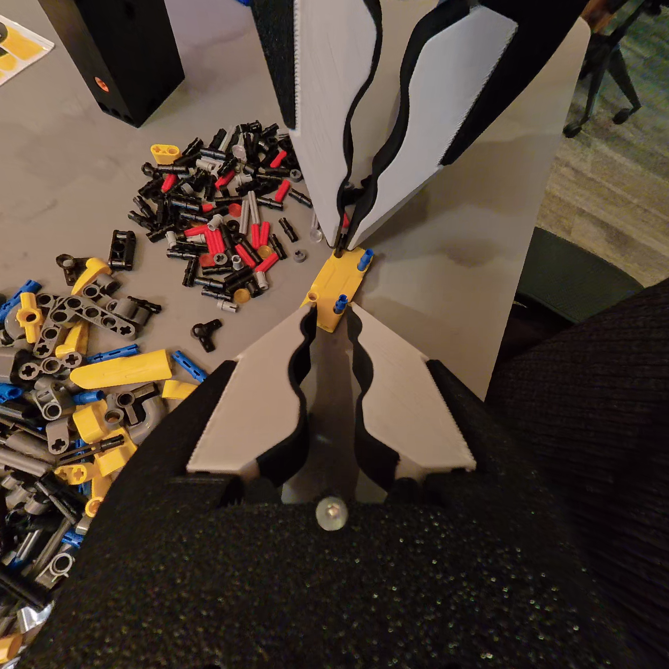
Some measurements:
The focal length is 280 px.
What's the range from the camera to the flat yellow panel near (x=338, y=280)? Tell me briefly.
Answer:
Somewhere near 166 millimeters.
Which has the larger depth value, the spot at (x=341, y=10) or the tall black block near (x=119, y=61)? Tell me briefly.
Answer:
The more distant is the tall black block near (x=119, y=61).
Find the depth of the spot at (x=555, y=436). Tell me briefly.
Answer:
I'd estimate 148 millimeters.
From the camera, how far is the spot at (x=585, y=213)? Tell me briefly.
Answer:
Depth: 1291 millimeters.
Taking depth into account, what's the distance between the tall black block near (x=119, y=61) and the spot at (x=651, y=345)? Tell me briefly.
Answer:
Approximately 306 millimeters.
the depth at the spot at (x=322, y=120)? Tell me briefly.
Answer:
That's 102 millimeters.
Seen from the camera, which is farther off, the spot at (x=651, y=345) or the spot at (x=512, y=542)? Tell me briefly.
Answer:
The spot at (x=651, y=345) is the more distant one.
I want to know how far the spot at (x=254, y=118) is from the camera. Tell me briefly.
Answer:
196 millimeters from the camera.
